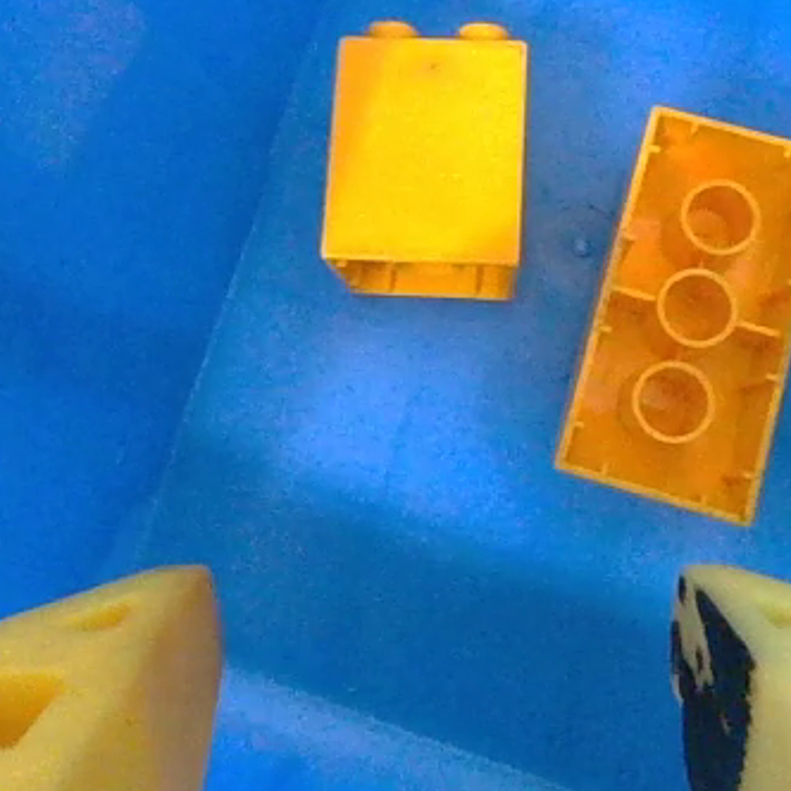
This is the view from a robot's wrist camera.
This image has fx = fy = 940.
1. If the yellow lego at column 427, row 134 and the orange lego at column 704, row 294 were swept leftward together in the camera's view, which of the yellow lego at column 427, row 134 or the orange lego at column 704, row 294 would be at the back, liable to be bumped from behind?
the orange lego
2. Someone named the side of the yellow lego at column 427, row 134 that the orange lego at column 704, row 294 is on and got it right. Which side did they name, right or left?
right
